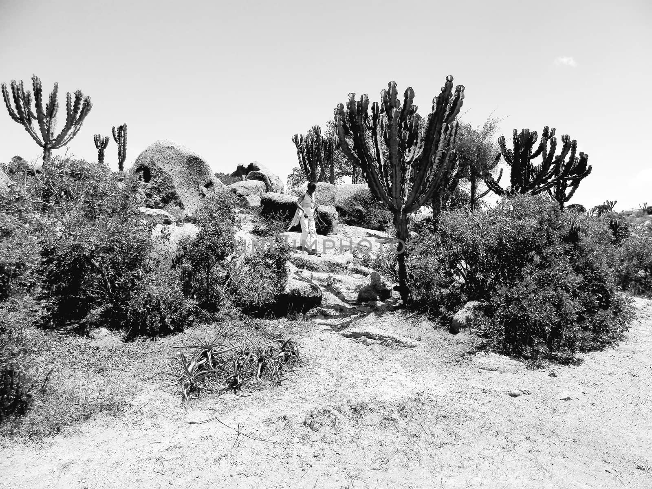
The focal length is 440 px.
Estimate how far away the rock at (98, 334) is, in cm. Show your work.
Opposite edges: (88, 336), (110, 331)
Actual span ≈ 31.2 cm
Apparent span = √((110 − 88)² + (336 − 331)²) = 23 px
Depth = focal length × actual span ÷ apparent span = 440 × 31.2 ÷ 23 = 596.9 cm
